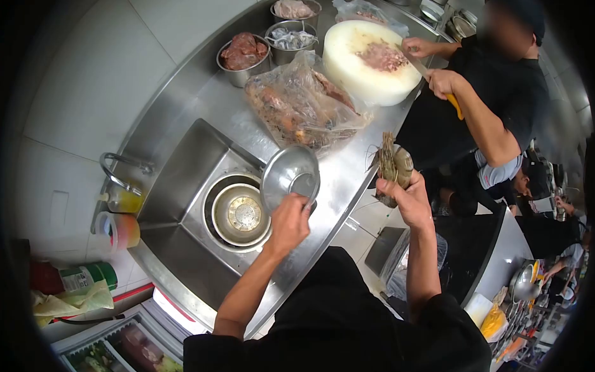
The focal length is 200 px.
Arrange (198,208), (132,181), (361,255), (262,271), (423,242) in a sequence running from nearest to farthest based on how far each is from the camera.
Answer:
(423,242)
(262,271)
(132,181)
(198,208)
(361,255)

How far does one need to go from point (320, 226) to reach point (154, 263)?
1.923 feet

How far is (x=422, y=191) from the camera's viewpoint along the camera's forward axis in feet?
0.853

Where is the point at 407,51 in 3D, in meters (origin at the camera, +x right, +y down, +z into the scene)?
(0.375, -0.454, 0.466)

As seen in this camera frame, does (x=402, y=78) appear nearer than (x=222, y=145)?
Yes

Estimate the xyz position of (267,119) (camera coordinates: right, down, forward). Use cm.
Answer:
(-7.5, -16.6, 46.9)

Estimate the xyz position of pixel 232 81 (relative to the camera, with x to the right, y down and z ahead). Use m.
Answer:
(-0.229, -0.362, 0.579)

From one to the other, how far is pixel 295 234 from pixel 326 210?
219 mm

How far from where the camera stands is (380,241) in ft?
3.839

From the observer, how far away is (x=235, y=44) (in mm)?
473

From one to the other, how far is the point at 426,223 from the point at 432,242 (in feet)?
0.139

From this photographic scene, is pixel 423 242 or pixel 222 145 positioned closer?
pixel 423 242

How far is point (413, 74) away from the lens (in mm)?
485

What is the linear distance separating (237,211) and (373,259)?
0.907 meters

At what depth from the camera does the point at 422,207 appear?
249mm

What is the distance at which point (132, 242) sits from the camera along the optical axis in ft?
1.589

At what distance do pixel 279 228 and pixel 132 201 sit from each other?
0.541m

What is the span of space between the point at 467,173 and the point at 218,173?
4.610ft

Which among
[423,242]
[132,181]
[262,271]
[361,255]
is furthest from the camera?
[361,255]

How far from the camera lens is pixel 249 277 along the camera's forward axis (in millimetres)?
358

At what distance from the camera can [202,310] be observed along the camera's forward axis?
1.618ft

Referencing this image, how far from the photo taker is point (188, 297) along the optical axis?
497 millimetres
